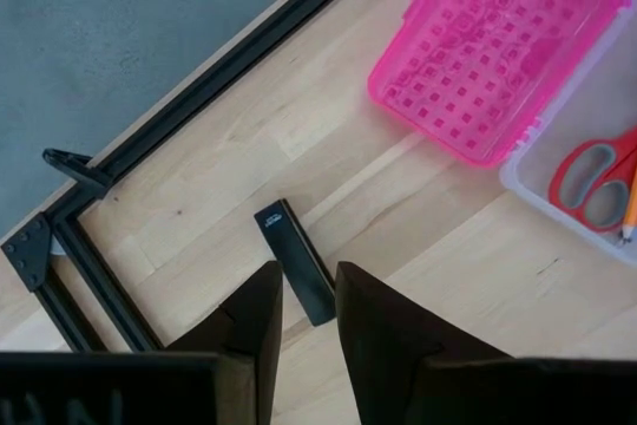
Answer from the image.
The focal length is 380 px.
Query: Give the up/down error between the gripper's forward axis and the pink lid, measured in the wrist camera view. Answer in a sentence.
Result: That's 7.1cm up, gripper frame.
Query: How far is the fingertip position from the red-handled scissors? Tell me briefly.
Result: Approximately 35.7cm.
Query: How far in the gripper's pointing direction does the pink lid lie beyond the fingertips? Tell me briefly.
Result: Looks like 27.9cm.
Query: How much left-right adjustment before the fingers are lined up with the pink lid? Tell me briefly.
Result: Maybe 17.7cm right.
